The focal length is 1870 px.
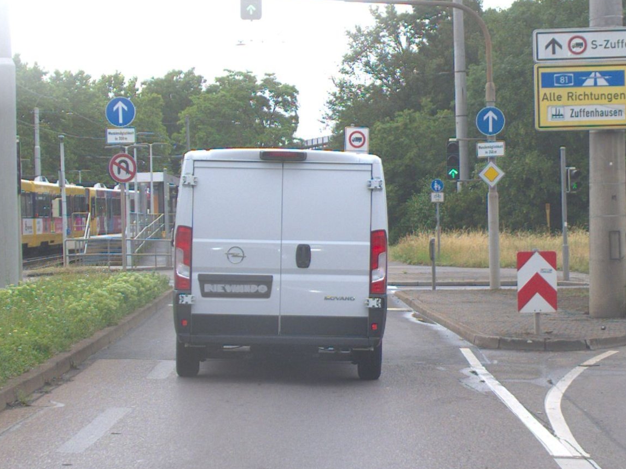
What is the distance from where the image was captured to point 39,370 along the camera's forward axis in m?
16.6

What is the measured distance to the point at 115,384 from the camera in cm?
1689

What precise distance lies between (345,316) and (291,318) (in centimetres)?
48

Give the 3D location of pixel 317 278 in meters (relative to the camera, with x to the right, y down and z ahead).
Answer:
(0.04, 0.40, 17.00)

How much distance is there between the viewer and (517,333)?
23.1m

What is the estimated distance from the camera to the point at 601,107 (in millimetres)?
28265

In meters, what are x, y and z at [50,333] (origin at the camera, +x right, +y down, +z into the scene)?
(-2.64, 0.98, 18.83)

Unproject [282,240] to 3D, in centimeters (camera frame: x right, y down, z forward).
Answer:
(-28, 5, 1698)

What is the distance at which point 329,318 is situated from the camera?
16986 millimetres

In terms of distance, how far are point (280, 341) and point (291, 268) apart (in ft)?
2.19

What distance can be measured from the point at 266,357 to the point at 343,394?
1562 millimetres

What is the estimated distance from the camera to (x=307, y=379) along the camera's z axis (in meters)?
17.8

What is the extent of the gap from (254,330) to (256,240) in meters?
0.82

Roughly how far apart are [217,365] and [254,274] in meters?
0.89

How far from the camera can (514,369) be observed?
759 inches

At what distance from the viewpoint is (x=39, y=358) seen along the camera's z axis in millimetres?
17050

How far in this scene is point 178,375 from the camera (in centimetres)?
1780
